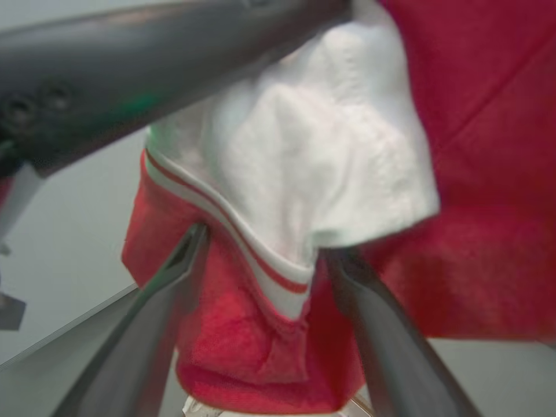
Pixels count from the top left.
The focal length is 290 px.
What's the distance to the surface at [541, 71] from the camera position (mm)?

68

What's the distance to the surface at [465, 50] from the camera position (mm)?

74

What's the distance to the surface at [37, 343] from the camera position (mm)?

525

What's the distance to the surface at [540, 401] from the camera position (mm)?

522

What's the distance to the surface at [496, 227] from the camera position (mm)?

84

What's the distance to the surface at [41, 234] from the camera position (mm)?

456

